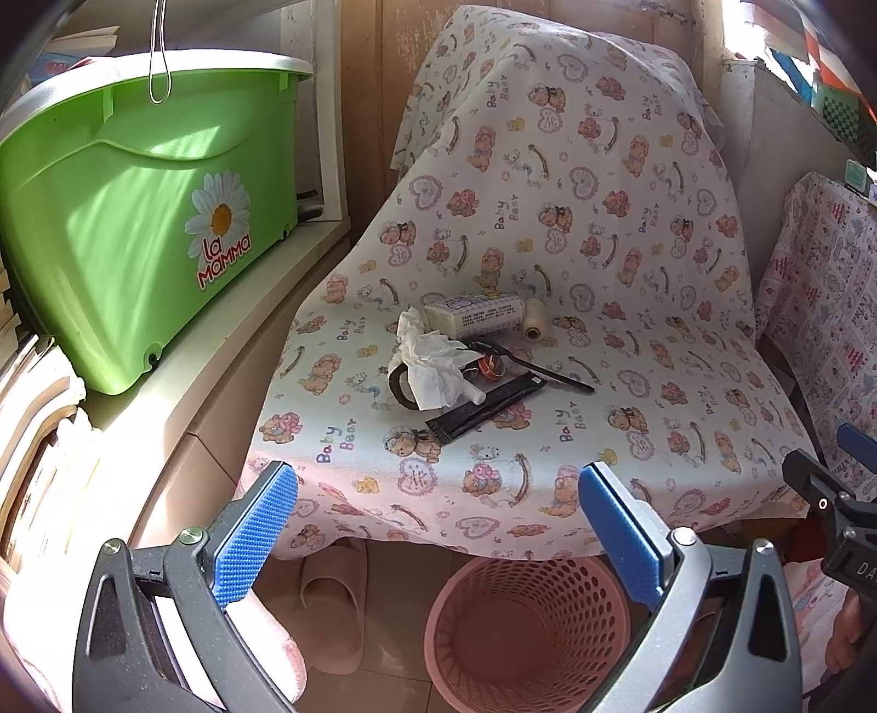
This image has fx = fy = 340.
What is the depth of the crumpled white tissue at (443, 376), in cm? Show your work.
True size ≈ 7.4 cm
Edge pixels: (397, 345), (481, 403)
Size in the image = √((481 - 397)² + (403 - 345)²) = 102 px
Distance from the camera = focal length · true size / size in the image = 340 · 7.4 / 102 = 24.7 cm
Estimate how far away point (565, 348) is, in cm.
30.4
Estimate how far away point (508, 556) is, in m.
0.256
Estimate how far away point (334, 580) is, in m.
0.447
